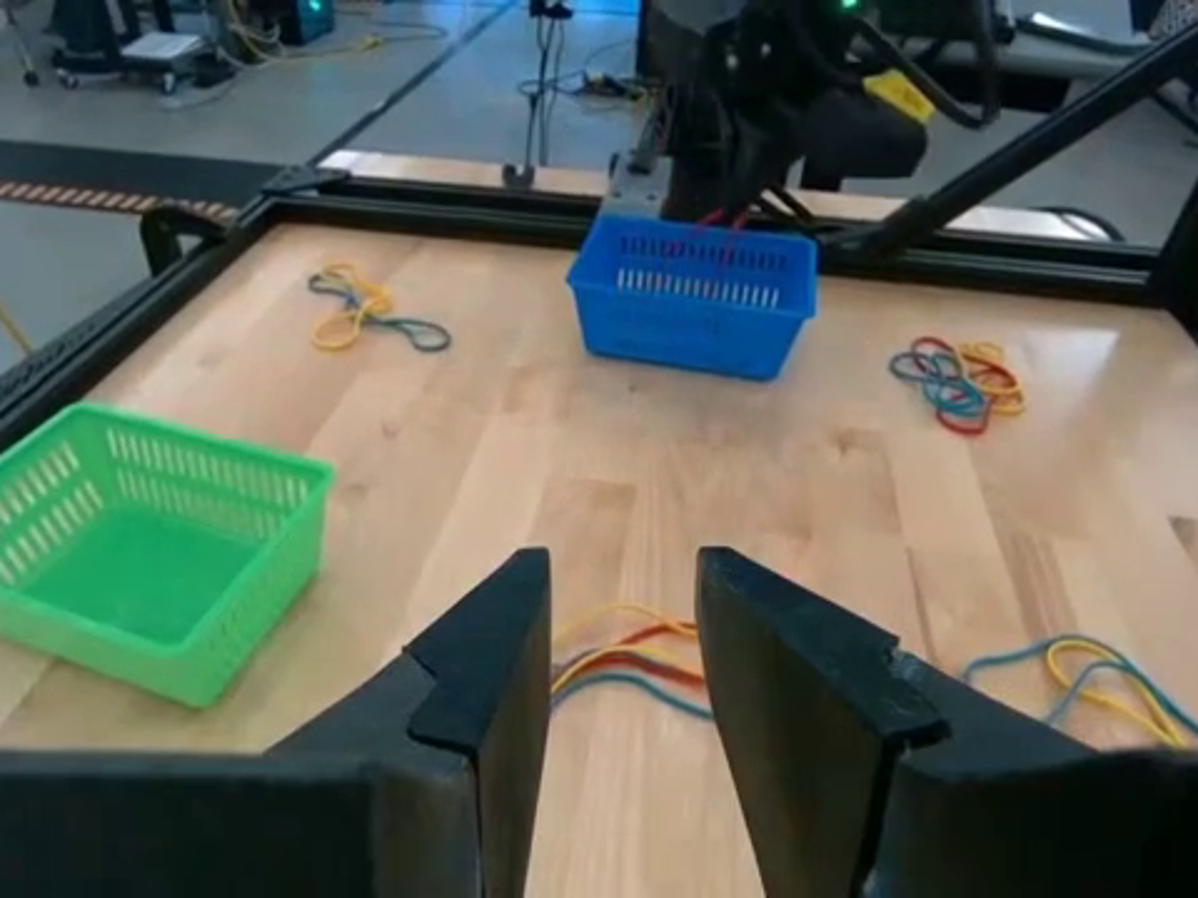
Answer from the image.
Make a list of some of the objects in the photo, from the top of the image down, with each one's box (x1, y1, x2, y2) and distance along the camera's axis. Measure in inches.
blue plastic basket: [567, 215, 816, 379]; 23.3 in
yellow rubber band: [312, 264, 392, 352]; 22.3 in
blue rubber band: [307, 274, 452, 354]; 22.2 in

